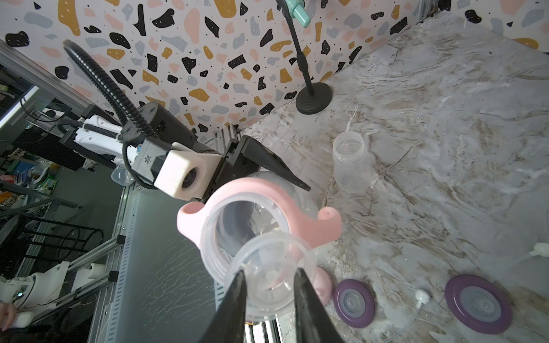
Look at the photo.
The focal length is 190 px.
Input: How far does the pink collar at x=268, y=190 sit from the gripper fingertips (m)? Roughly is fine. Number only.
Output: 0.04
